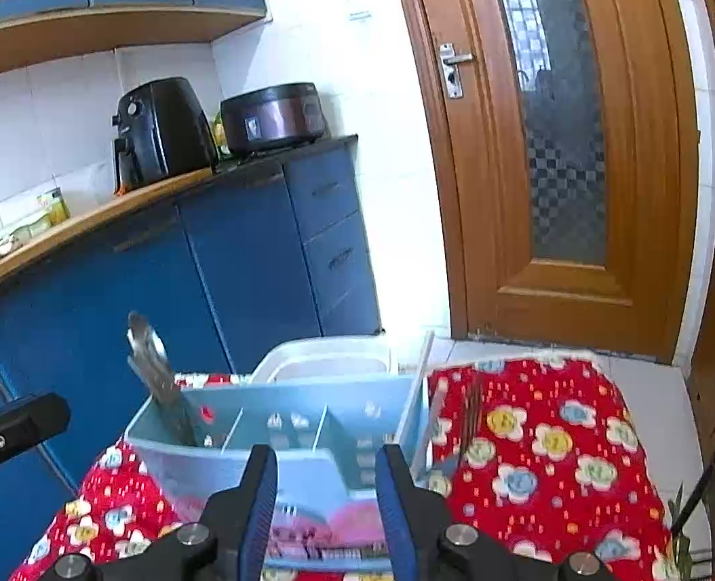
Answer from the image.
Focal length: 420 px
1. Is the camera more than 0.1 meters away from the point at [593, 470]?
Yes.
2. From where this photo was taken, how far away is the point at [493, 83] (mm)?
Its depth is about 1117 millimeters.
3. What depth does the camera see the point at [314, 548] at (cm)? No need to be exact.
24 centimeters, roughly.
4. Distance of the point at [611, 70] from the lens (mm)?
931 millimeters, roughly.
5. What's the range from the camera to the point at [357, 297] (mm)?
The point at [357, 297] sits about 1499 millimeters away.
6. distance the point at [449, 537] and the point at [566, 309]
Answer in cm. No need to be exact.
142 centimeters
